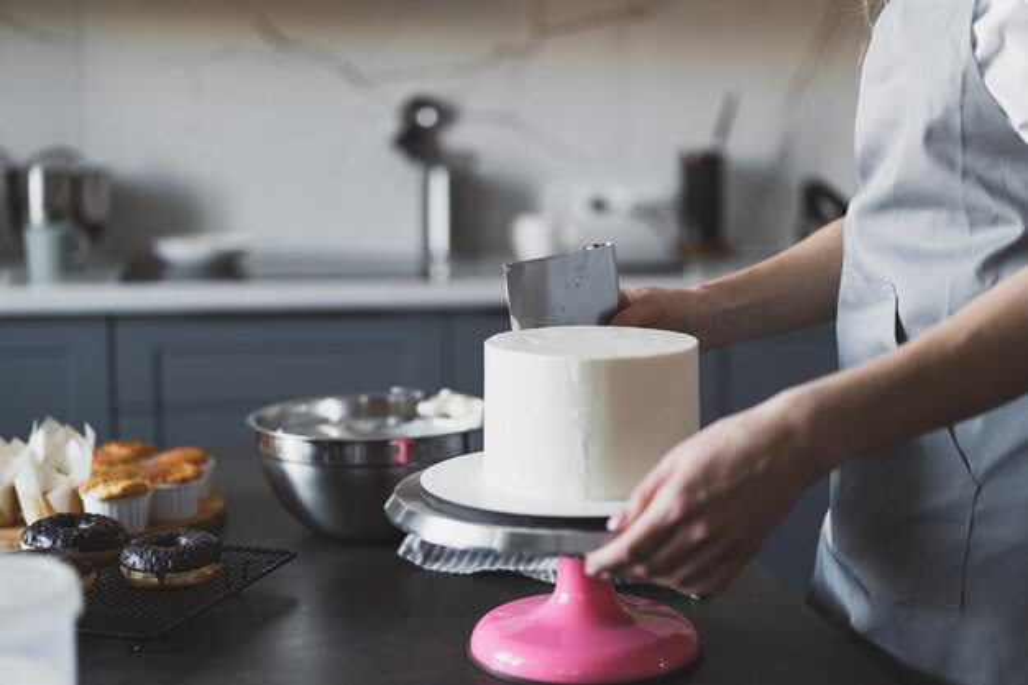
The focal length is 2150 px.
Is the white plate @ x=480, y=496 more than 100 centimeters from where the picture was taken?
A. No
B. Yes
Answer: B. Yes
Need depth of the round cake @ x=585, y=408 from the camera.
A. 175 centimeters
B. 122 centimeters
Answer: A. 175 centimeters
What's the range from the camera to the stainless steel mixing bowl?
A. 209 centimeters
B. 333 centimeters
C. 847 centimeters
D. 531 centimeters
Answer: A. 209 centimeters
